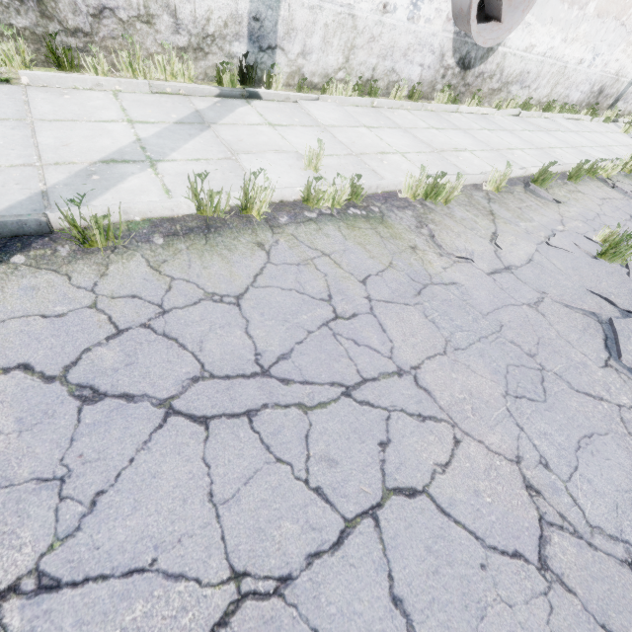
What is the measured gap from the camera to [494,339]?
298cm

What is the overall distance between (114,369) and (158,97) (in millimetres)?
4653

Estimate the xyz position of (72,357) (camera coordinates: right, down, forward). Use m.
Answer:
(-1.52, 0.26, 1.97)

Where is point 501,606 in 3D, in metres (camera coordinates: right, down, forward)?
(0.97, 1.52, 1.65)

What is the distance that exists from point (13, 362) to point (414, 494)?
2.52 m

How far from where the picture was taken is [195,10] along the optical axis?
191 inches

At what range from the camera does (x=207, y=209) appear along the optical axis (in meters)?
2.97

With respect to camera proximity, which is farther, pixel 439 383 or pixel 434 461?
pixel 439 383

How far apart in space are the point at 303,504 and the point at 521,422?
181 centimetres

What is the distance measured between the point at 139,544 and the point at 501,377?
8.99 feet

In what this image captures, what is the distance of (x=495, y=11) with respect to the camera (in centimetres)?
728

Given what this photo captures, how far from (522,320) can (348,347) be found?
6.66 feet

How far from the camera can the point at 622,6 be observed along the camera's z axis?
31.7 ft

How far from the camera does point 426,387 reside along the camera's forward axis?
244cm

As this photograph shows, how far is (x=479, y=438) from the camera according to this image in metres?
2.26

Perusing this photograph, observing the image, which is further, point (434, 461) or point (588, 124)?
point (588, 124)

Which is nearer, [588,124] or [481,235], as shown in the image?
[481,235]

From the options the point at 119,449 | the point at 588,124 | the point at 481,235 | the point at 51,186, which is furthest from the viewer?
the point at 588,124

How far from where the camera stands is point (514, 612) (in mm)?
1650

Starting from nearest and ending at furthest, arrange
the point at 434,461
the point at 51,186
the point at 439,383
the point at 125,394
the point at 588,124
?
the point at 125,394, the point at 434,461, the point at 439,383, the point at 51,186, the point at 588,124

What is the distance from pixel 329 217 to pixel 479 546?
10.4 feet

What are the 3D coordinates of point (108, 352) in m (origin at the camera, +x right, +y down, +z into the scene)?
(-1.35, 0.23, 2.05)

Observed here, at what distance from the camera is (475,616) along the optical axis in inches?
63.1
